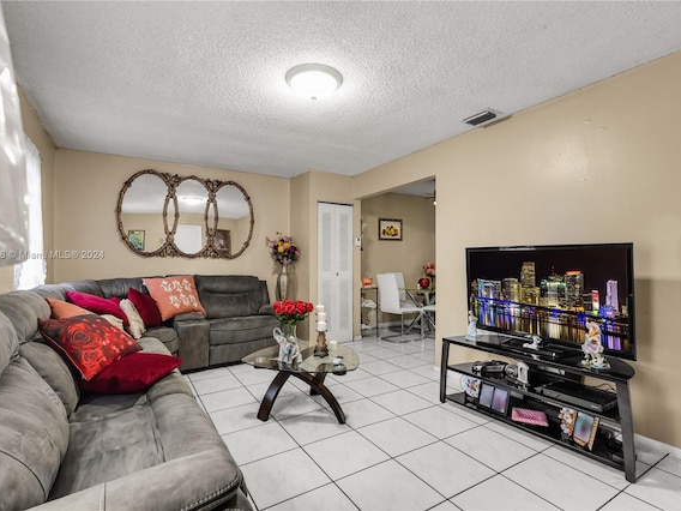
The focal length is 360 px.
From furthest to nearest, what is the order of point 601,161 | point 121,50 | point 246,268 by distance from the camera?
point 246,268, point 601,161, point 121,50

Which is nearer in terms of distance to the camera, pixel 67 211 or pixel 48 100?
pixel 48 100

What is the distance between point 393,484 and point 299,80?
2456 mm

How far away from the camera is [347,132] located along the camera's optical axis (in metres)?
3.47

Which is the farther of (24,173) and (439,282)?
(439,282)

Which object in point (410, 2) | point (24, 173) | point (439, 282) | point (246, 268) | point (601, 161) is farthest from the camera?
point (246, 268)

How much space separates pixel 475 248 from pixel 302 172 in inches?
111

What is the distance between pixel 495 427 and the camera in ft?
8.35

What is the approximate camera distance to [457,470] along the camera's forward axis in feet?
6.65

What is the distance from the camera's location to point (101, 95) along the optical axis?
104 inches

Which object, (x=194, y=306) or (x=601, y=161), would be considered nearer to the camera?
(x=601, y=161)

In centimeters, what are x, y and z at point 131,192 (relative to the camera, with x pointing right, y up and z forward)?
(-250, 75, 425)

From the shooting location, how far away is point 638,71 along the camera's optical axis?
235 cm

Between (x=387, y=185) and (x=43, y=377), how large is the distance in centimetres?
385

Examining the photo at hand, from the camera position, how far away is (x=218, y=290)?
449cm

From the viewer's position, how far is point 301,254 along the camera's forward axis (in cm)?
510

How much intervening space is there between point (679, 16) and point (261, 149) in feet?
11.0

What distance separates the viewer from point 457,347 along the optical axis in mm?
3507

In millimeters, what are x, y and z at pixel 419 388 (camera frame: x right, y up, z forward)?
(712, -1207, 3288)

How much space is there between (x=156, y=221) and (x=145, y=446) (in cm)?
359

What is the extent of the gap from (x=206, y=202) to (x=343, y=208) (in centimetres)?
187

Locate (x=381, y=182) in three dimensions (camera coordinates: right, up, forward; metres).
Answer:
(0.53, 0.94, 4.68)

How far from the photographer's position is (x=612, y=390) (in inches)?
95.4
